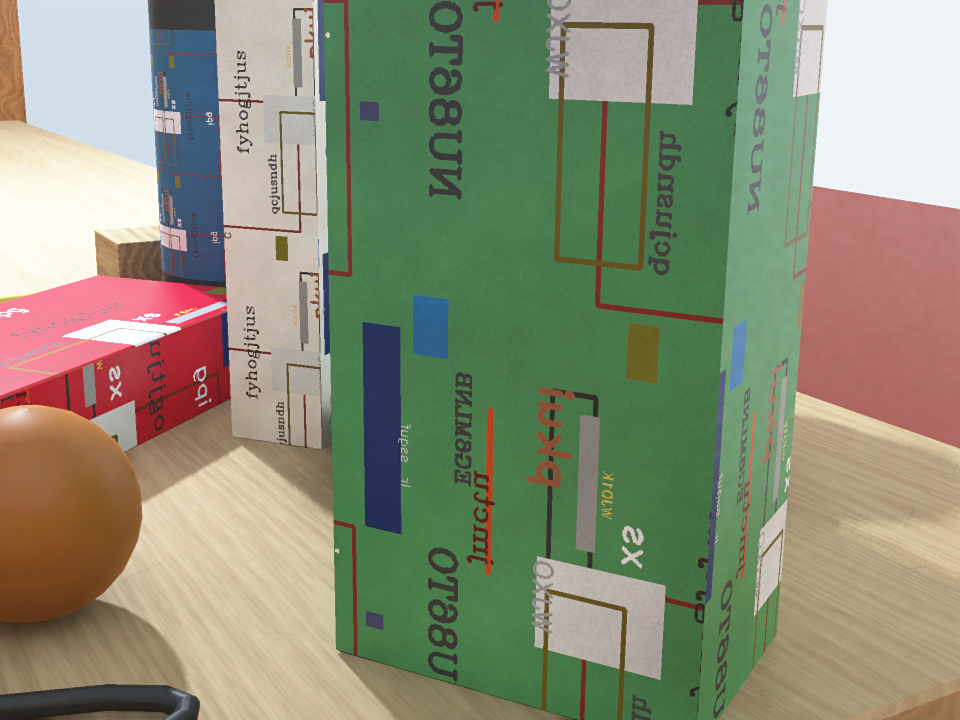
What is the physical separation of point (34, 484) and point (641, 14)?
182mm

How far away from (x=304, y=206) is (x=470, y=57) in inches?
7.58

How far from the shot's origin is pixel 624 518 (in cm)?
27.2

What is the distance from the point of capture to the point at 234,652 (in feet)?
1.05

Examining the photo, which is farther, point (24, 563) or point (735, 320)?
point (24, 563)

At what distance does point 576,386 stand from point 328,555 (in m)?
0.14

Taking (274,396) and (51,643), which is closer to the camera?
(51,643)

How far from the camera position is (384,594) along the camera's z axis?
1.013 ft

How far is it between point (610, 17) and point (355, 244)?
80 millimetres

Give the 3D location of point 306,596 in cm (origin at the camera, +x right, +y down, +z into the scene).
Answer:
(-4.8, 6.6, 35.1)

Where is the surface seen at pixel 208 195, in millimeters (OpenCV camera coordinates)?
(-121, -73, 562)

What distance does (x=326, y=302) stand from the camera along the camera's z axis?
46.0 cm

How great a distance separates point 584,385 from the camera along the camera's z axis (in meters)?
0.27

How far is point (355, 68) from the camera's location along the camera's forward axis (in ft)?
0.92

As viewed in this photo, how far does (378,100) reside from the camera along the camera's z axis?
0.28 meters

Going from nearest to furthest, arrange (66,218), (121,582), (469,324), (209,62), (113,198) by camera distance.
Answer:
(469,324), (121,582), (209,62), (66,218), (113,198)

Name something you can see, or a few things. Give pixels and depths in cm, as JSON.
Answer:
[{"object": "ball", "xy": [61, 512], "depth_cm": 31.0}]

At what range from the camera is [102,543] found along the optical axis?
31.8 centimetres
